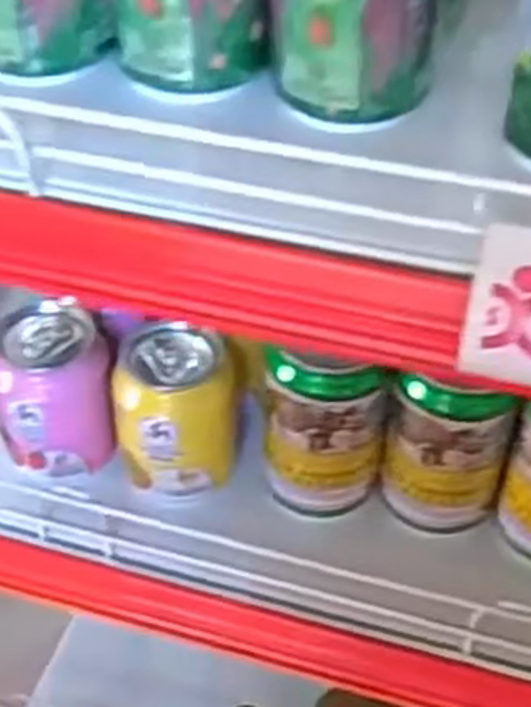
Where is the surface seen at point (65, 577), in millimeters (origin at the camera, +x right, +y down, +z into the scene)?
(-115, 128, 614)

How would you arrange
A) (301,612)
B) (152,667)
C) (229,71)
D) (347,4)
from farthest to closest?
1. (152,667)
2. (301,612)
3. (229,71)
4. (347,4)

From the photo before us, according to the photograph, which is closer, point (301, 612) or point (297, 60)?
point (297, 60)

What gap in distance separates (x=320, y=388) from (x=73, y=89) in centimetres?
18.9

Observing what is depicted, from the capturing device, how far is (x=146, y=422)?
22.20 inches

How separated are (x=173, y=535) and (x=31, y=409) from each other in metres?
0.102

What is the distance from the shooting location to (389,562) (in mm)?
609

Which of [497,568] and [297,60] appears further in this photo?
[497,568]

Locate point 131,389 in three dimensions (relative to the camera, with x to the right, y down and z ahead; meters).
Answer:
(-0.070, 0.019, 0.567)

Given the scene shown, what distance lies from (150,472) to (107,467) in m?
0.048

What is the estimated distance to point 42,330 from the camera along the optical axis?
1.901ft

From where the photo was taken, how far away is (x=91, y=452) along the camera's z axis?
0.606 metres

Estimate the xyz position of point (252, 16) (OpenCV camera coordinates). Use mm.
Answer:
(-5, -130, 436)

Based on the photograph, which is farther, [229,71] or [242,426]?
[242,426]

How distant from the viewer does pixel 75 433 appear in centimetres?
59.4

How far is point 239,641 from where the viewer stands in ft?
1.974

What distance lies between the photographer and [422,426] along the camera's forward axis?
54.3 centimetres

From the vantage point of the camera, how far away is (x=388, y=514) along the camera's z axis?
606mm

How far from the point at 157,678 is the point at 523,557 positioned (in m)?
0.332

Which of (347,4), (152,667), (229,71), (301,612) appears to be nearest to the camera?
(347,4)

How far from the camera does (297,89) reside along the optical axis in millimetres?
433

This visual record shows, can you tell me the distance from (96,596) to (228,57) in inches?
12.49

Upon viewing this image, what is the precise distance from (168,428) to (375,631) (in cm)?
15.2
